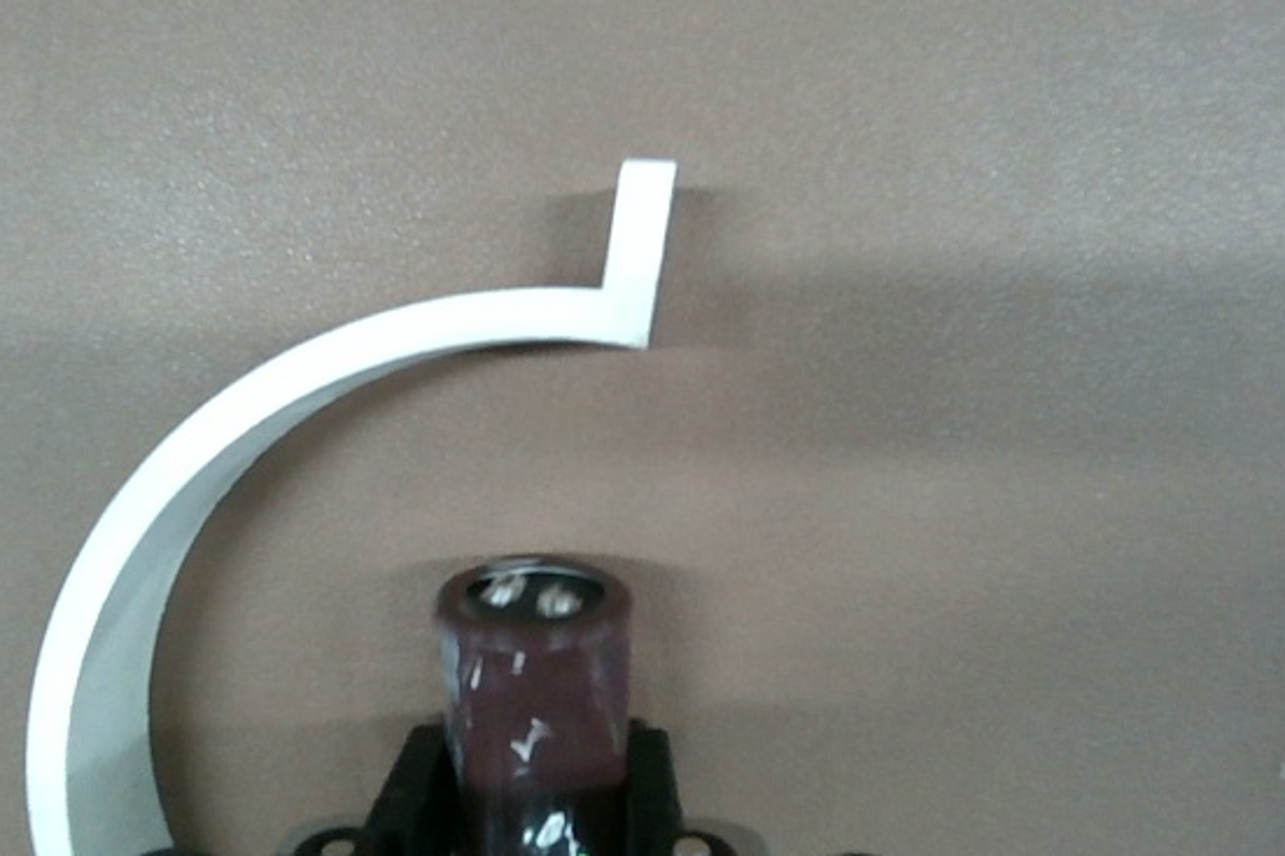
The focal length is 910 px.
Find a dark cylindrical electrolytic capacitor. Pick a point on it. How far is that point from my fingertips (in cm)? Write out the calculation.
Where the fingertips would meet: pixel (536, 813), depth ≈ 16.4 cm
Dark cylindrical electrolytic capacitor: pixel (535, 654), depth ≈ 12.7 cm
Forward = object depth - fingertip depth = 12.7 - 16.4 = -3.7 cm
Right of the fingertips ≈ 0.2 cm
Down from the fingertips ≈ -3.7 cm
Total distance = sqrt(forward^2 + right^2 + down^2) = sqrt((-3.7)^2 + 0.2^2 + (-3.7)^2) = 5.2 cm
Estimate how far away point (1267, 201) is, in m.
0.138
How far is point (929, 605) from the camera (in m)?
0.152
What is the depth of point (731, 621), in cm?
15.4
